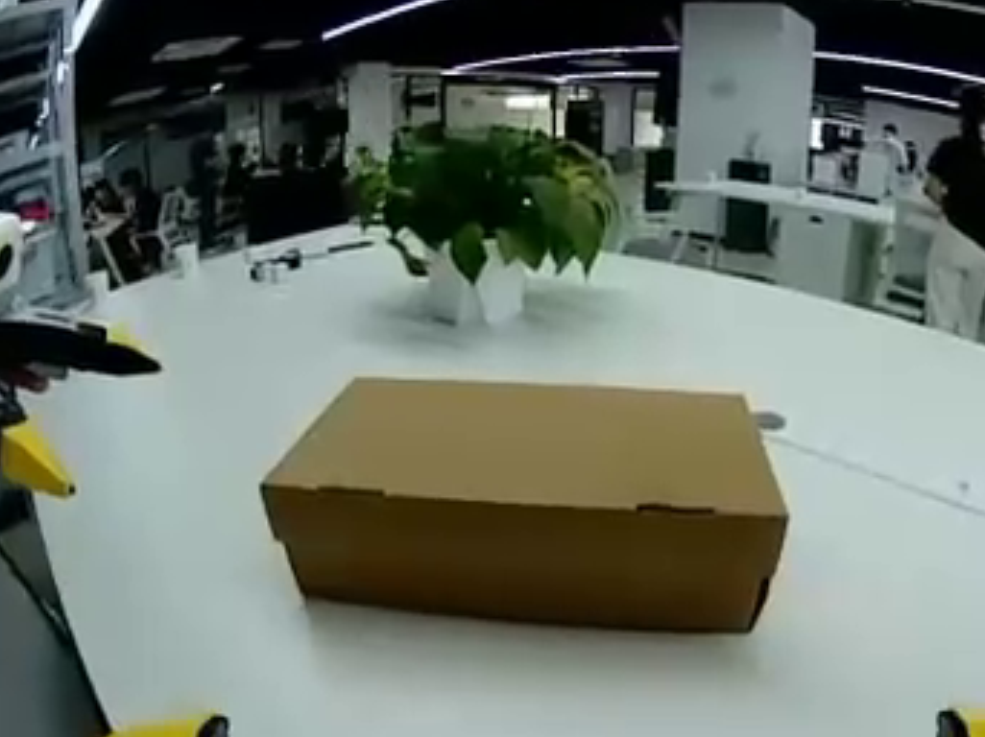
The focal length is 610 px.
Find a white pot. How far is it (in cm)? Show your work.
Pixel: (453, 300)
Opposite edges: (430, 285), (522, 285)
Size in the image = 522 − 430 = 92 px
True size ≈ 13.3 cm
Distance = focal length × true size / size in the image = 610 × 13.3 / 92 = 88.2 cm
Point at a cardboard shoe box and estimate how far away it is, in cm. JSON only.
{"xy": [505, 502], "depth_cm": 31.1}
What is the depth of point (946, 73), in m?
4.326
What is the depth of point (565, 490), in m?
0.319
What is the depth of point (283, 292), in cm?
107.2
